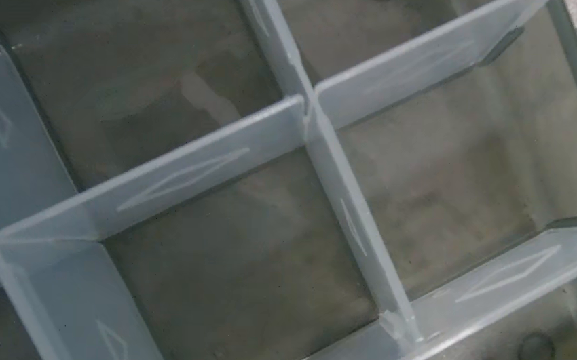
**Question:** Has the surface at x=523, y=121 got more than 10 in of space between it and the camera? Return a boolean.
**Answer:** False

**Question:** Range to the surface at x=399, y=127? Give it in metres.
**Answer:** 0.16 m

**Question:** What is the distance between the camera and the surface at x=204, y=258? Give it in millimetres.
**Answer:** 161 mm

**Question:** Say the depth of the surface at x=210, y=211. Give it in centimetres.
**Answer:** 16 cm

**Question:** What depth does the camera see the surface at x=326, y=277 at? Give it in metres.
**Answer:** 0.16 m

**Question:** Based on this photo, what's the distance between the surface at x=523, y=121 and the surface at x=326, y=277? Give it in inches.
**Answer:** 3 in

